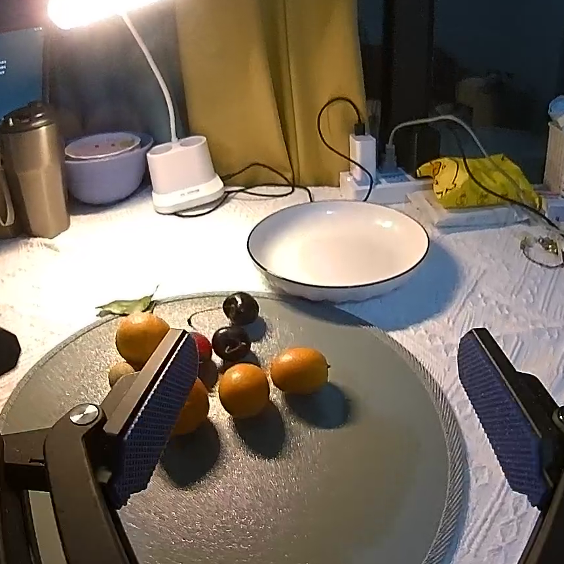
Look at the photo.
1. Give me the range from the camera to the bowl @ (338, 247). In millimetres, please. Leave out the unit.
424
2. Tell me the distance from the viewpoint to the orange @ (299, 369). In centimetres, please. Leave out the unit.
23.8
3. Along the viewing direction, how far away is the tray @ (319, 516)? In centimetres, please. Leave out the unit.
17.1
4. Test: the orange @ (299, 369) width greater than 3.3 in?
No
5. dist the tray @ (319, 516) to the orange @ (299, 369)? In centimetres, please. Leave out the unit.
9.3
